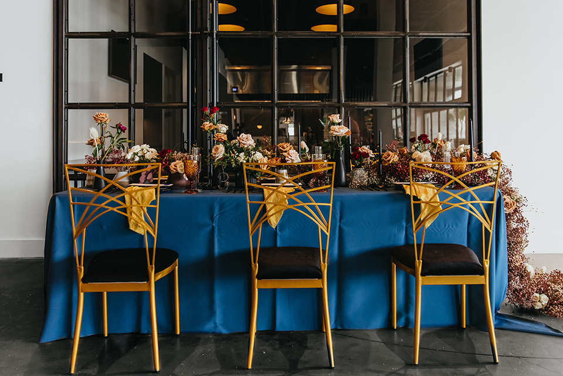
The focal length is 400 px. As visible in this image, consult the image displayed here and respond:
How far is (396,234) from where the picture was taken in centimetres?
235

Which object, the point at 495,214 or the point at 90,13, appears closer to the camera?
the point at 495,214

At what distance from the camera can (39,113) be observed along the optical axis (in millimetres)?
3750

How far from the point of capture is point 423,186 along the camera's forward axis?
2242mm

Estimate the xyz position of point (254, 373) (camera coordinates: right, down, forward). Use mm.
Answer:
(-126, 877, 1905)

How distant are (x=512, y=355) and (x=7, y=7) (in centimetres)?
481

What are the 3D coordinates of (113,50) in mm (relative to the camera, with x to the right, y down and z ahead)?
(-1539, -1259, 3691)

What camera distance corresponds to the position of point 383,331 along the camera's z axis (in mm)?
2348

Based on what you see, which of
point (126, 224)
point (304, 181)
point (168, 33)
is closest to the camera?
point (126, 224)

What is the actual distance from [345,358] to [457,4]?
3.29 metres

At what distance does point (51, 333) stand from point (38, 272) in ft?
4.85

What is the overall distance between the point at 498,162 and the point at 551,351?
104 cm

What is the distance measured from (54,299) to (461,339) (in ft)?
7.42

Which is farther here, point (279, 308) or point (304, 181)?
point (304, 181)

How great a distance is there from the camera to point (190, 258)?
2314 mm

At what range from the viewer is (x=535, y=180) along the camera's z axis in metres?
3.85

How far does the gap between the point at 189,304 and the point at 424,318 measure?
1383 mm

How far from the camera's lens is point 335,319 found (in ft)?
7.75

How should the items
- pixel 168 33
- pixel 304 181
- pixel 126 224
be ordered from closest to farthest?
pixel 126 224
pixel 304 181
pixel 168 33

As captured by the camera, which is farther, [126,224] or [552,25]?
[552,25]

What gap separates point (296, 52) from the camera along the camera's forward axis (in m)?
3.74

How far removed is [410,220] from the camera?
234cm

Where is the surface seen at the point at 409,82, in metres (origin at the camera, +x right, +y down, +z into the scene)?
(1.11, -0.92, 3.52)
